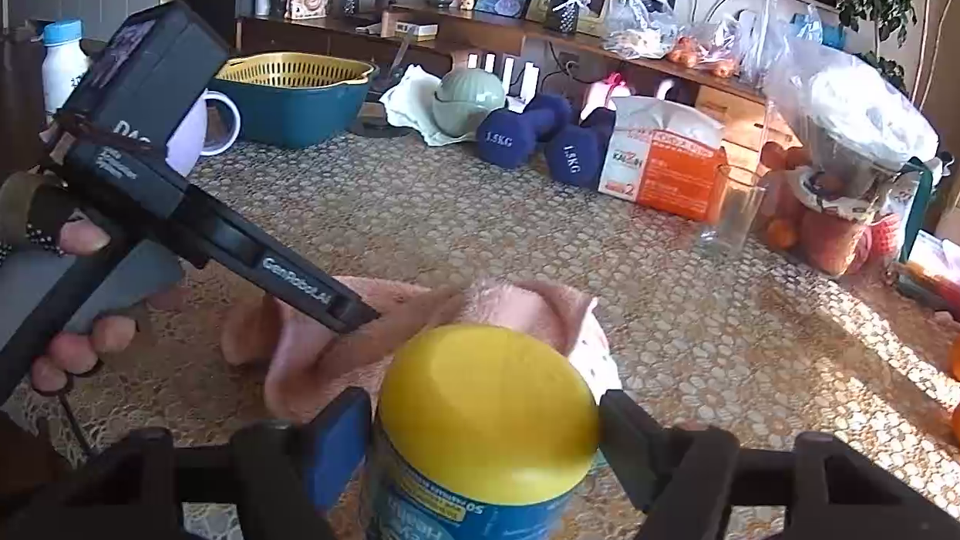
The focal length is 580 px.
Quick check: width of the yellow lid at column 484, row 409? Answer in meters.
0.05
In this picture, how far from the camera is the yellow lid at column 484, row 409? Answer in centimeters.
11
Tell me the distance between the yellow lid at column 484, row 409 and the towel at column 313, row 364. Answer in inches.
7
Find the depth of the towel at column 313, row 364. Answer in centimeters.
27
